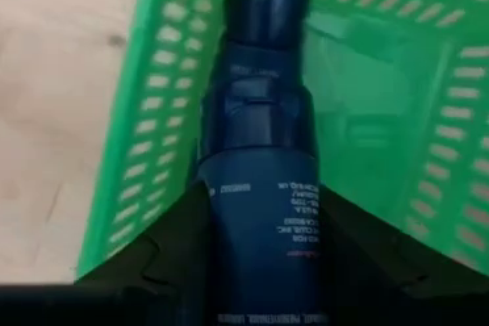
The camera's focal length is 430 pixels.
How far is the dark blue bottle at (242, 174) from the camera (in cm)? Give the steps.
Physical span: about 2.6 cm
Opposite edges: (199, 177), (317, 169)
Span in pixels = sqrt((317 - 199)^2 + (177 - 169)^2) = 118 px
Depth = focal length * physical span / span in pixels = 430 * 2.6 / 118 = 9.5 cm
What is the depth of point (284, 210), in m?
0.09
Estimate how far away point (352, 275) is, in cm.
7.2
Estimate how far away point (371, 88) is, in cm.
16.1
